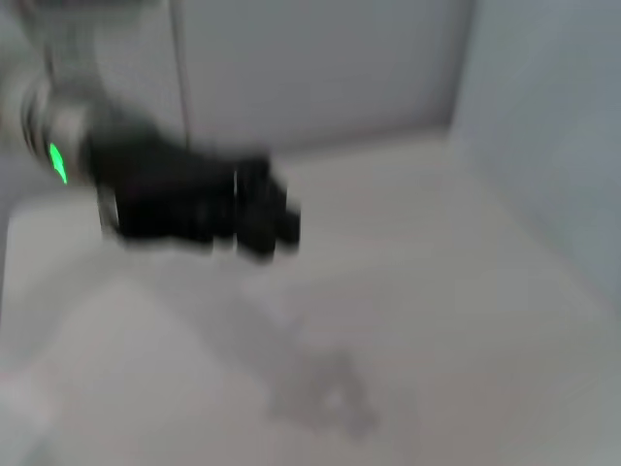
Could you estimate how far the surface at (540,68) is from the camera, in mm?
622 mm
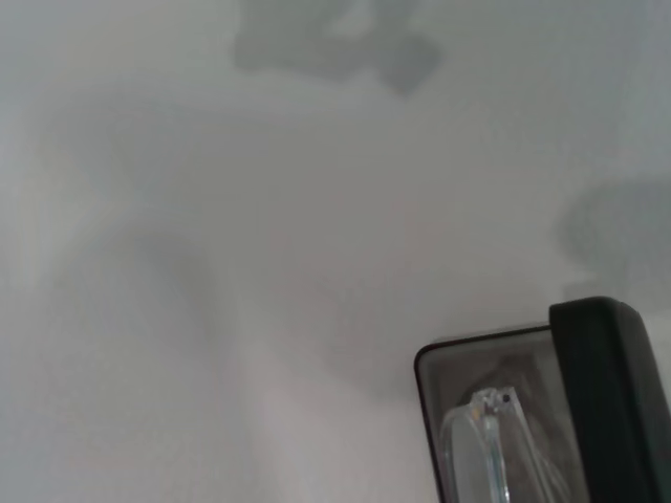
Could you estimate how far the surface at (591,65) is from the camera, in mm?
280 mm
